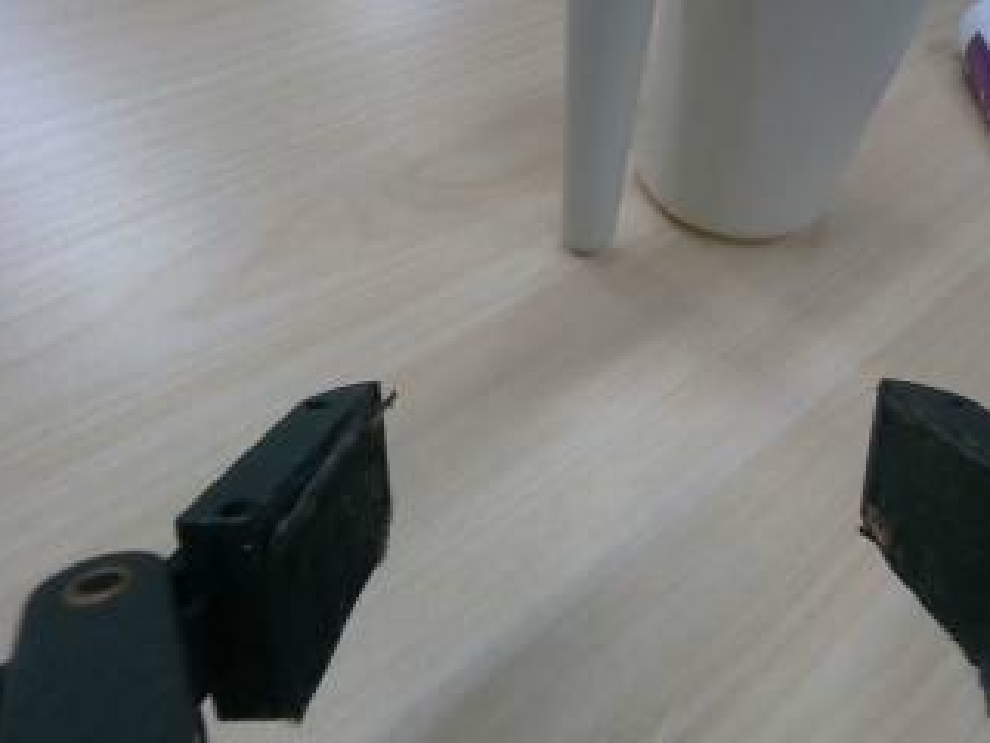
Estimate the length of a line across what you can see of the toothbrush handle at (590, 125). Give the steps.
Actual span ≈ 1.9 cm
Opposite edges: (563, 125), (631, 127)
Span in the image = √((631 − 563)² + (127 − 125)²) = 68 px
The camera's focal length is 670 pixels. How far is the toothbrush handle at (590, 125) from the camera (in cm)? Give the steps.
Distance = focal length × actual span / span in the image = 670 × 1.9 / 68 = 18.7 cm
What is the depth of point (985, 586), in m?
0.074
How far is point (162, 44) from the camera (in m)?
0.281
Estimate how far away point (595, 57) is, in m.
0.164
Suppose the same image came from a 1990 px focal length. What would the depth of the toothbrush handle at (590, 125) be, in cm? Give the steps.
Distance = focal length × actual span / span in the image = 1990 × 1.9 / 68 = 55.6 cm
